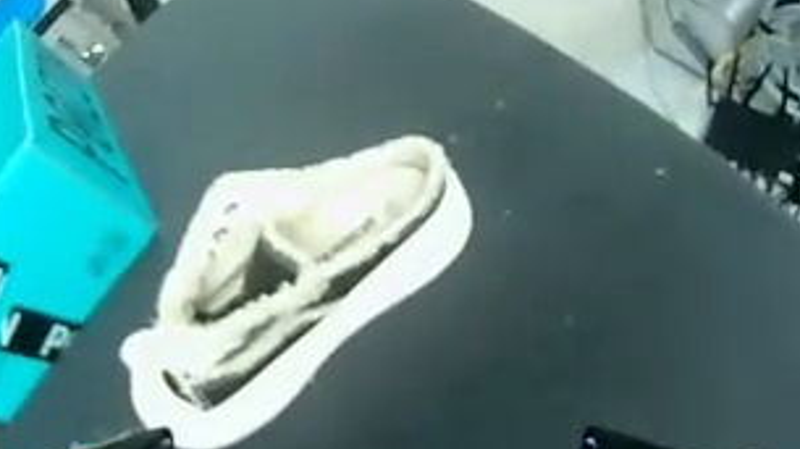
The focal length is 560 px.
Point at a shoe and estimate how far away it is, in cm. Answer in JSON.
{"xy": [292, 258], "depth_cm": 30.3}
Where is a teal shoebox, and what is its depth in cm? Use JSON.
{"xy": [24, 206], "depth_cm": 37.6}
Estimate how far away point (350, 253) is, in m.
0.293
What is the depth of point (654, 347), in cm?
26.9
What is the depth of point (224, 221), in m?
0.317
